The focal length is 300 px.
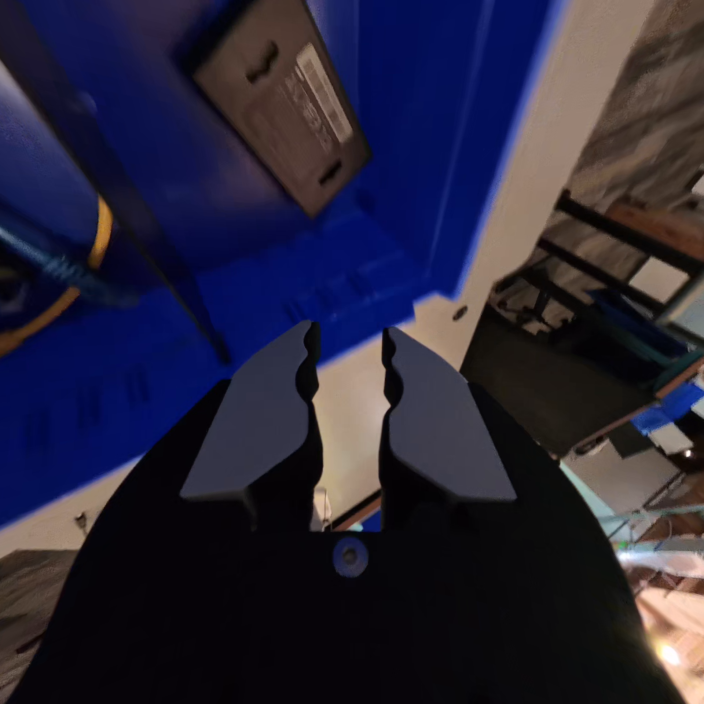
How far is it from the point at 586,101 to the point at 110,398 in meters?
0.439

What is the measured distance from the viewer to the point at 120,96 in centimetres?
12.2

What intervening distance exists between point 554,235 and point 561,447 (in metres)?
1.679

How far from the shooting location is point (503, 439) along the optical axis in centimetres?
7.5

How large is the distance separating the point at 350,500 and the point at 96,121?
50.26 inches

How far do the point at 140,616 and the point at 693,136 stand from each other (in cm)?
349.3

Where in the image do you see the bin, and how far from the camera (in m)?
(198, 323), 0.137 m

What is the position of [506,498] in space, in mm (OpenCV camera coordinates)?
(32, 31, 62)

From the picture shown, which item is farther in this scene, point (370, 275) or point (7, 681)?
point (7, 681)

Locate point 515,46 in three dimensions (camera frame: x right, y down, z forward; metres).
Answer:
(0.055, -0.104, 0.100)

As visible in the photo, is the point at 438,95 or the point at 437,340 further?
the point at 437,340

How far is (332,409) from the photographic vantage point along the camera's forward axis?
0.509 metres

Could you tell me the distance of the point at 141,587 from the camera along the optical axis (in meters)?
0.047

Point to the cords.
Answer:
(57, 274)

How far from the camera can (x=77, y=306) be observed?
0.171 m

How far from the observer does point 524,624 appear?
0.042 meters

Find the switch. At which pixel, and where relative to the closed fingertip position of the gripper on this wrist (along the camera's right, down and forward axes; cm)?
(280, 108), offset (-3.3, -10.3, -0.6)

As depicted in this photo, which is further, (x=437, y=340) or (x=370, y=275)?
(x=437, y=340)

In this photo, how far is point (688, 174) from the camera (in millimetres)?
2502

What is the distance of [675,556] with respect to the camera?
3511 millimetres
